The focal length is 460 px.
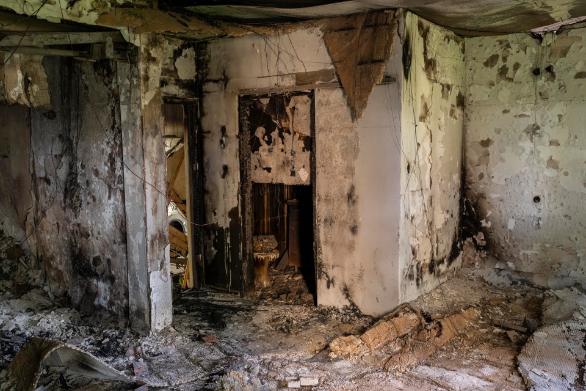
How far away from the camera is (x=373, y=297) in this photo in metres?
5.05

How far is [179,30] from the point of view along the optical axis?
4.43m

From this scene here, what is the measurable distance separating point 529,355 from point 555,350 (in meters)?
0.25

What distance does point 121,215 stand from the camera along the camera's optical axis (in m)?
4.79

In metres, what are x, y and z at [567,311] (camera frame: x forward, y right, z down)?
(4.76, 2.84, 1.20)

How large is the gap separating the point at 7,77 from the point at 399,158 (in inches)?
156

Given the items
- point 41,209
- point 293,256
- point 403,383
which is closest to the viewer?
point 403,383

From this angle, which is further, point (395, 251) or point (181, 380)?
point (395, 251)

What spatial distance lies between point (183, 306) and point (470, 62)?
473cm

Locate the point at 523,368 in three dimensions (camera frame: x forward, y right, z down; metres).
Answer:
(3.89, 1.95, 1.46)

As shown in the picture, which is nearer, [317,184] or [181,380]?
[181,380]

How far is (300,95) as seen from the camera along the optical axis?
17.3ft

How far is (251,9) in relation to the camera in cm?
444

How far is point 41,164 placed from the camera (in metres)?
5.34

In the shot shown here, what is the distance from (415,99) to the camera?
4863mm

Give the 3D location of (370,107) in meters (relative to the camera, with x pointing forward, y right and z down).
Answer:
(4.81, 0.81, -0.92)

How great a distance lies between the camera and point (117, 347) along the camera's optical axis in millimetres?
4480

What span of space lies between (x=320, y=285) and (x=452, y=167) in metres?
2.24

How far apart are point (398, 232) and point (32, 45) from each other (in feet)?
12.9

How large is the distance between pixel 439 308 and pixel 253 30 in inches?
145

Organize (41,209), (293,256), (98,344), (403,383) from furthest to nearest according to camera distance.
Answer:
(293,256)
(41,209)
(98,344)
(403,383)

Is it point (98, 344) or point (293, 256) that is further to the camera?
point (293, 256)

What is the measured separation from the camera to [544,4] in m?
4.24
